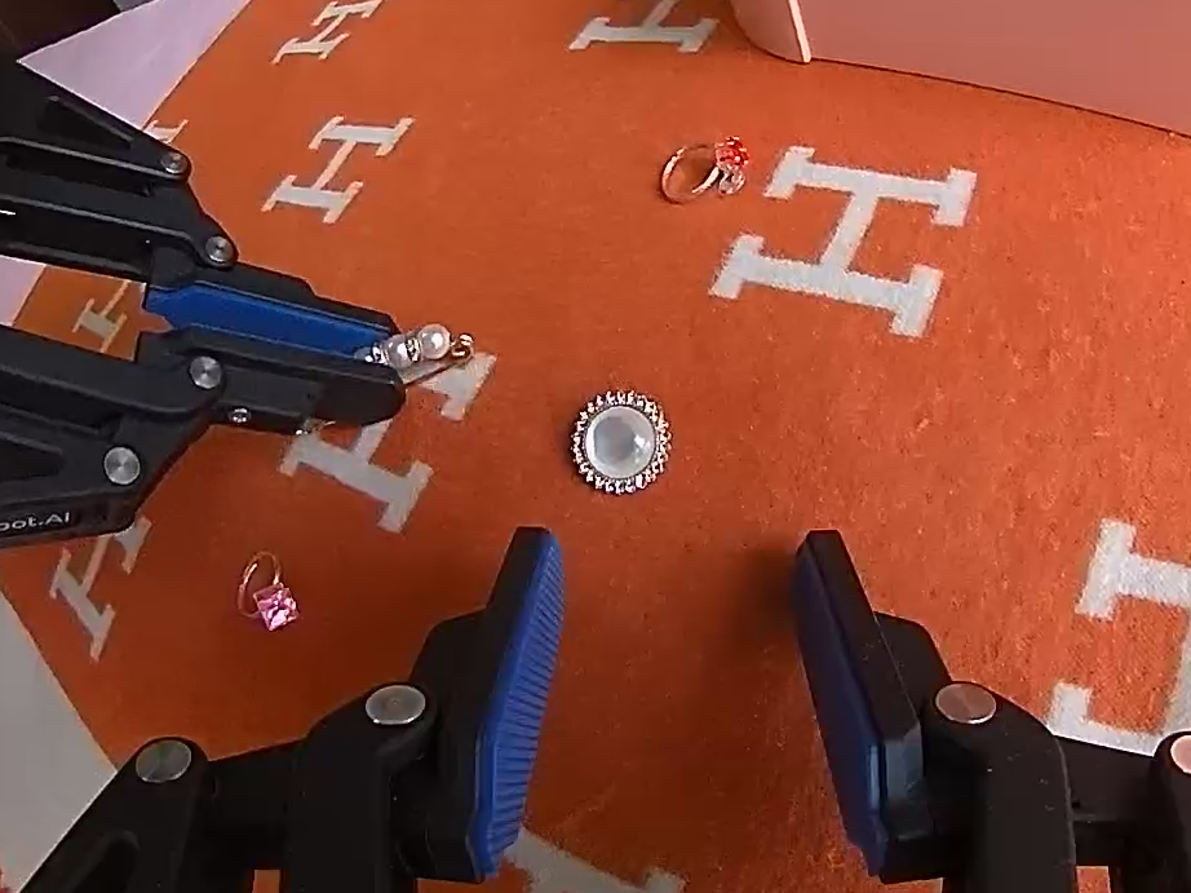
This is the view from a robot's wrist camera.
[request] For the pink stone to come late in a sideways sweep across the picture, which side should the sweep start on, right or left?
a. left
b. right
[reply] b
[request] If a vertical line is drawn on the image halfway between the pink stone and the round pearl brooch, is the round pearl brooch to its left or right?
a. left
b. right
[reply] b
